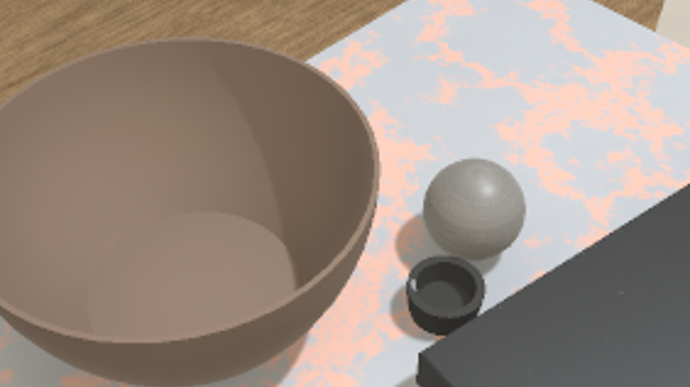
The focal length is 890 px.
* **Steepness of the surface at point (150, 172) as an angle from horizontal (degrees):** 58 deg
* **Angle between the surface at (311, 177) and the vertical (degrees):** 27 deg
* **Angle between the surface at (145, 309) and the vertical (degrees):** 90 deg
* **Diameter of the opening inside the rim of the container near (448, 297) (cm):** 2.5 cm
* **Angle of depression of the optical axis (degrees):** 46 deg
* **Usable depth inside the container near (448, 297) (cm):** 1.1 cm
